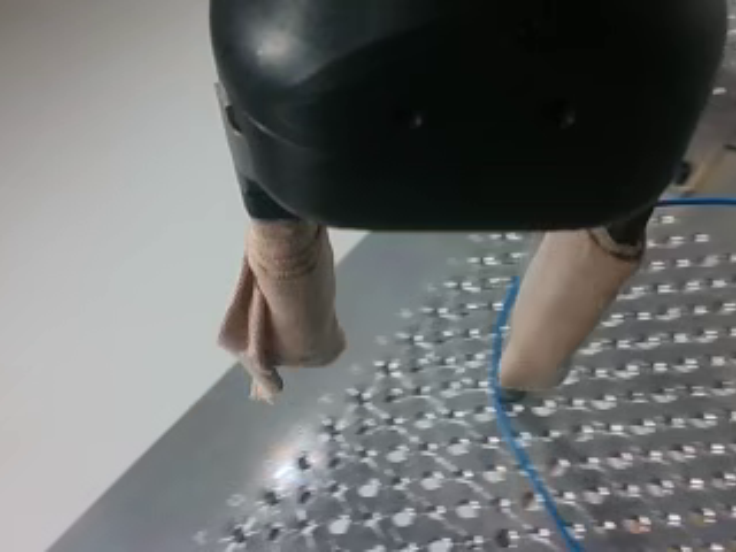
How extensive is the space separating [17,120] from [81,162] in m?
0.06

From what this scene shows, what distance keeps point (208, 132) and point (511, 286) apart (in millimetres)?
210

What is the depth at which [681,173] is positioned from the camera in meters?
0.39

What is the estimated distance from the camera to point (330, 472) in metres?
0.32

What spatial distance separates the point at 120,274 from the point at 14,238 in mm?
70

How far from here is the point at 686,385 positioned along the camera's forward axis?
328 millimetres

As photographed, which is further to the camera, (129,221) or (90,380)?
(129,221)

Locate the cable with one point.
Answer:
[514,445]

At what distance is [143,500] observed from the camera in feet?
1.03

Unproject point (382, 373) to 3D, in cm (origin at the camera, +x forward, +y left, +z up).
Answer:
(34.1, -0.7, -4.8)

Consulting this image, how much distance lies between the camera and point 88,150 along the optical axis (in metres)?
0.44

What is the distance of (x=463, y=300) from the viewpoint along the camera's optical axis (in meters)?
0.36

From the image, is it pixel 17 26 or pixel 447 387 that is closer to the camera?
pixel 447 387

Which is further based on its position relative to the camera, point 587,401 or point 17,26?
point 17,26

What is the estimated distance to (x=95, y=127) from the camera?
0.45 m

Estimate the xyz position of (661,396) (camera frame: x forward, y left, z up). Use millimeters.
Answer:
(330, -140, -58)

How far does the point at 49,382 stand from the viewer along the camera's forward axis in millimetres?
351

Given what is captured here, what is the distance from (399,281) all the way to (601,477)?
138mm
